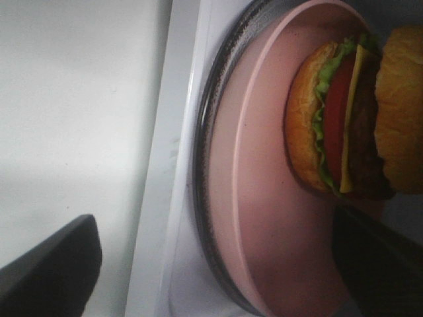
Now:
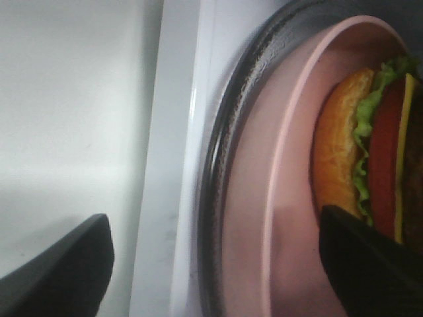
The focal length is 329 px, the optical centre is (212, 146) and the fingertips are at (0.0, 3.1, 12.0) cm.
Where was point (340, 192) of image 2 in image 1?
[302, 135]
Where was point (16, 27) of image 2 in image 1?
out of view
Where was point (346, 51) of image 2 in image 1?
[319, 28]
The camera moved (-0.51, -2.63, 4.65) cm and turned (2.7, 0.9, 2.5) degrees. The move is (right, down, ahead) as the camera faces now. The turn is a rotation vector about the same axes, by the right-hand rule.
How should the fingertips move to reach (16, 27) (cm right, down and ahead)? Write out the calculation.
In image 1: out of view, so can't triangulate
Depth ≈ 11.6 cm
Right of the camera = (x - centre x) × depth / focal length = (16 - 212) × 11.6 / 329 = -6.9 cm
Down from the camera = (y - centre y) × depth / focal length = (27 - 146) × 11.6 / 329 = -4.2 cm
From the fingertips = (right, down, depth) - fingertips = (-6.9, -4.2, 11.6) - (0.0, 3.1, 12.0) = (-6.9, -7.3, -0.4) cm
Would closing now pinch that exact spot? no
